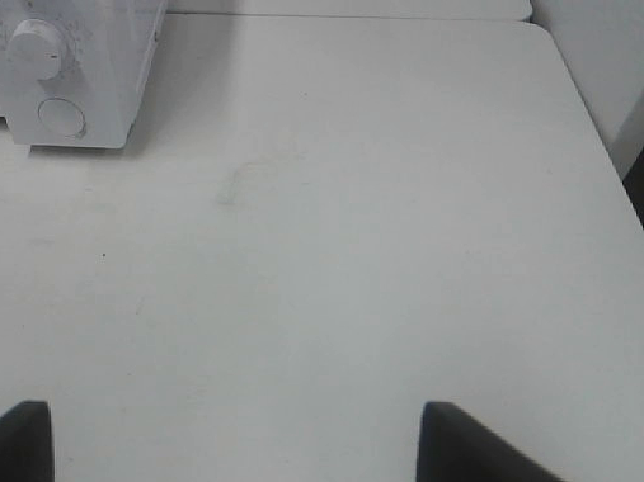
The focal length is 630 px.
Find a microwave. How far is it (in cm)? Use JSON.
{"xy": [55, 66], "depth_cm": 44.2}
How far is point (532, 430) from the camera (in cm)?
35.2
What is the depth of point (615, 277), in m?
0.424
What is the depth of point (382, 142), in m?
0.524
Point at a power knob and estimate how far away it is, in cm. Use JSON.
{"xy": [36, 50], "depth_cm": 43.2}
